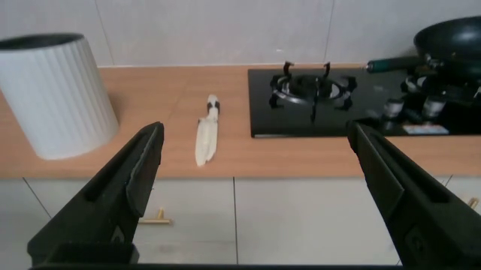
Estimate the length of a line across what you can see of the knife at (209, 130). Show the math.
Real span ~ 3.9 cm
Endpoints: (198, 129), (217, 131)
Apparent span = sqrt((217 - 198)**2 + (131 - 129)**2) = 19 px
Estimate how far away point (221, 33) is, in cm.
87.6
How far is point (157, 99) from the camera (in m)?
0.630
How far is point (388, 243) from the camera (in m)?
0.608
